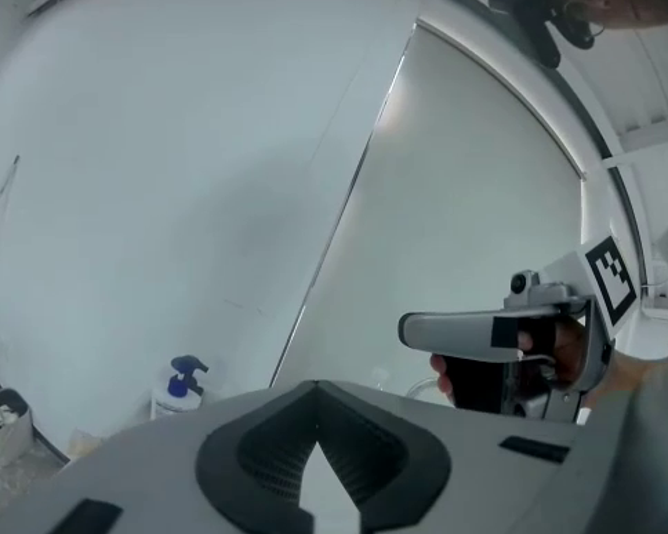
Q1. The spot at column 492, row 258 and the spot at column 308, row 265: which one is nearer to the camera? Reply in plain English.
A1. The spot at column 308, row 265 is closer.

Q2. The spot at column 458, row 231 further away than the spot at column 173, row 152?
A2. yes

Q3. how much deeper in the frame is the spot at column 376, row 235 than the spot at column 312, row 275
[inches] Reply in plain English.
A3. About 9.2 inches further away.

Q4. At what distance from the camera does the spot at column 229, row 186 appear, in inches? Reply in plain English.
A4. 15.2 inches.

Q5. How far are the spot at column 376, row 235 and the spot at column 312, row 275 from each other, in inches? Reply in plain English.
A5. Straight line: 12.3 inches.

